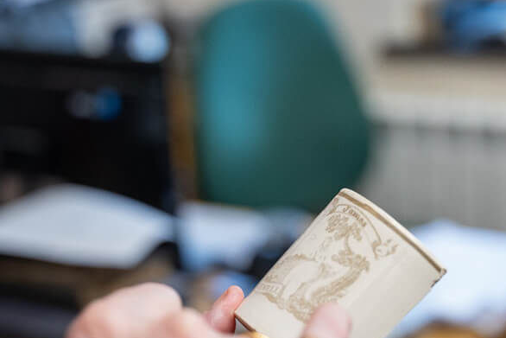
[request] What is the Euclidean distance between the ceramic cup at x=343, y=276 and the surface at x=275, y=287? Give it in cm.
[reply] 3.1cm
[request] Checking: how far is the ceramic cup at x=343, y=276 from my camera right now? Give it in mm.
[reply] 600mm
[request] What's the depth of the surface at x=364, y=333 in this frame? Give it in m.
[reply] 0.604m
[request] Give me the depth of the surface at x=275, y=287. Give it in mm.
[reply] 612mm
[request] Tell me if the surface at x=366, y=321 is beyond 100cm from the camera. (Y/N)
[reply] N
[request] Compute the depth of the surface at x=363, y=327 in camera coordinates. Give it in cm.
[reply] 60.2cm
